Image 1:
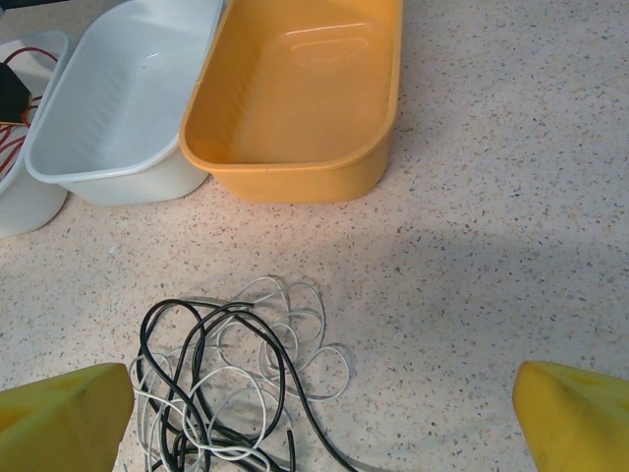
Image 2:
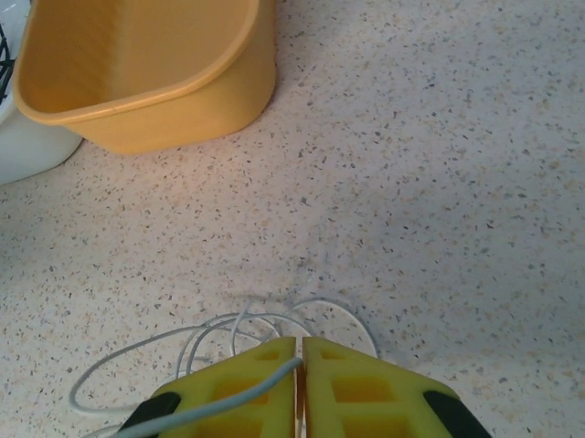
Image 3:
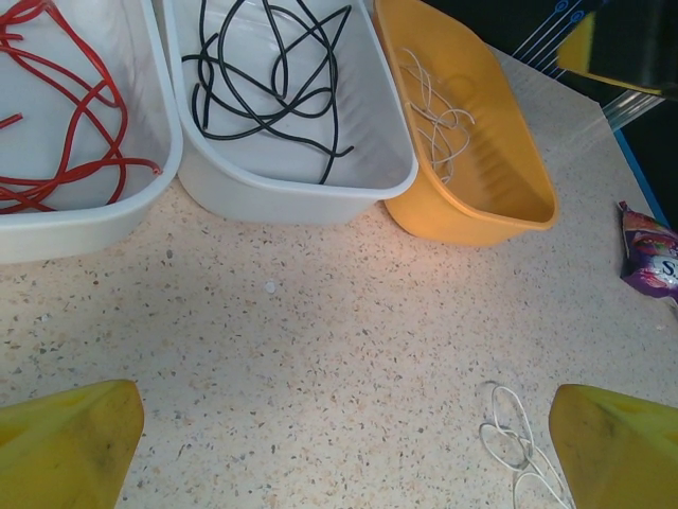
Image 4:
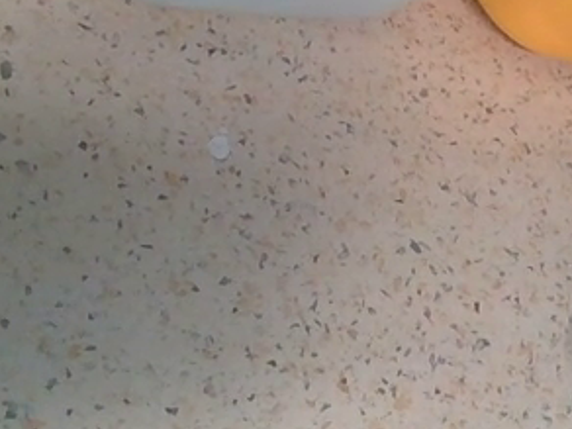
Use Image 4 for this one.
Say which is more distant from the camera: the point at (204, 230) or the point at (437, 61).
The point at (437, 61).
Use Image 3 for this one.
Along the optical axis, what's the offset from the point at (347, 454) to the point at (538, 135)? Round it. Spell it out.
Thirty-two centimetres.
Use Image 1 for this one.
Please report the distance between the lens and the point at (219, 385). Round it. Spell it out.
Twenty-six centimetres.
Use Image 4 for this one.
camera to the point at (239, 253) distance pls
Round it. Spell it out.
Twenty-three centimetres.
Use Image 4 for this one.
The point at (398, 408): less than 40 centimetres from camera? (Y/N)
Y.
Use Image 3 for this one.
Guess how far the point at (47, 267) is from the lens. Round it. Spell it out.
Twenty-one centimetres.
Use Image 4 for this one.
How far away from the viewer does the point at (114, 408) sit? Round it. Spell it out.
Twenty centimetres.
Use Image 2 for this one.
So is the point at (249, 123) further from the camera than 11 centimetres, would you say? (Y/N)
Y.
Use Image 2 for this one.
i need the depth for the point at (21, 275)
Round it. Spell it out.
Twenty-six centimetres.
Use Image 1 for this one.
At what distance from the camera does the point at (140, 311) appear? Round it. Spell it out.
Thirty-one centimetres.
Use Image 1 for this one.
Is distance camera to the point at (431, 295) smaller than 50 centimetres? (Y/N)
Y.
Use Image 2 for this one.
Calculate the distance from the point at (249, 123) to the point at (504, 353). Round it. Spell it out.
Nineteen centimetres.
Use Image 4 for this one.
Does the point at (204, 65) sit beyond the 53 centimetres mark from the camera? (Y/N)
N.
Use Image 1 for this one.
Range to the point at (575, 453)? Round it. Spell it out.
Seven centimetres.
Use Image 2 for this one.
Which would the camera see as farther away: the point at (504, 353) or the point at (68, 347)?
The point at (68, 347).
